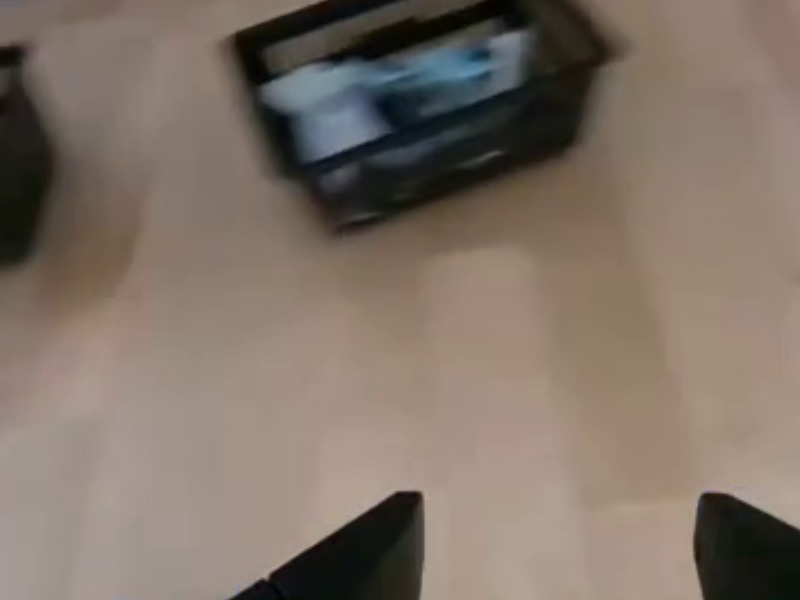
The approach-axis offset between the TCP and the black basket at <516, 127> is 244 millimetres.
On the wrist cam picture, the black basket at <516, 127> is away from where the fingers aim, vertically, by 60 millimetres up.
